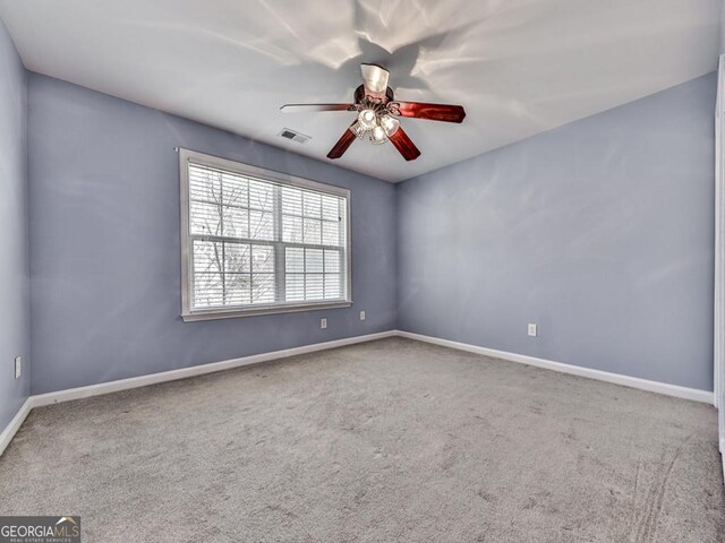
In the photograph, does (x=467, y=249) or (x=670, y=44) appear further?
(x=467, y=249)

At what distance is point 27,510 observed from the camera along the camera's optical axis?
1236 mm

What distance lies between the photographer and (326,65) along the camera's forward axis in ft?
6.97

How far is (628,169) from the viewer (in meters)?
2.62

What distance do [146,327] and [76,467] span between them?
1.35 metres

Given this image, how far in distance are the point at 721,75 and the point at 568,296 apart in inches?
72.6

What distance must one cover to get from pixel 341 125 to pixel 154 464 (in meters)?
2.93

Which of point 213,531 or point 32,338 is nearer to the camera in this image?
point 213,531

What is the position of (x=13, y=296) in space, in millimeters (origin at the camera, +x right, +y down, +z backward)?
(-2199, 160, -1907)

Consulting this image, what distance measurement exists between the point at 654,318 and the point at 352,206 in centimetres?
334

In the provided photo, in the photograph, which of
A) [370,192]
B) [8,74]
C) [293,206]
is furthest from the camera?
[370,192]

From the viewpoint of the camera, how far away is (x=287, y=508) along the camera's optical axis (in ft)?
4.13

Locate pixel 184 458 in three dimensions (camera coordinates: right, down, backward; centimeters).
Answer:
(-94, 99, -160)

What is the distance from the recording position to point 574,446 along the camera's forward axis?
1.70 metres

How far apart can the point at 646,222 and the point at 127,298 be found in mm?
4423

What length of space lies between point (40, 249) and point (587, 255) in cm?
454

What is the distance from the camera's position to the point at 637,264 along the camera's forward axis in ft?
8.39

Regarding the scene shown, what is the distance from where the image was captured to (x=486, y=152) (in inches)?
142

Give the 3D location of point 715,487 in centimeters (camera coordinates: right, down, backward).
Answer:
(157, 96, -135)

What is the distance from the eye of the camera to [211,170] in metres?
3.07

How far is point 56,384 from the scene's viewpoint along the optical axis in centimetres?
230

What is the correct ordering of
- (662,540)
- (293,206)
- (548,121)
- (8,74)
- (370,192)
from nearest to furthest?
(662,540), (8,74), (548,121), (293,206), (370,192)
